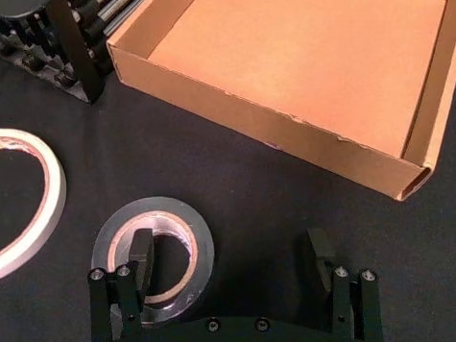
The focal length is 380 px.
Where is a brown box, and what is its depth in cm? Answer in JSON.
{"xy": [308, 34], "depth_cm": 29.4}
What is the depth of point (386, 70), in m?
0.272
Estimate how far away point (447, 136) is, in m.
0.239
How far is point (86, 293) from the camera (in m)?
0.194
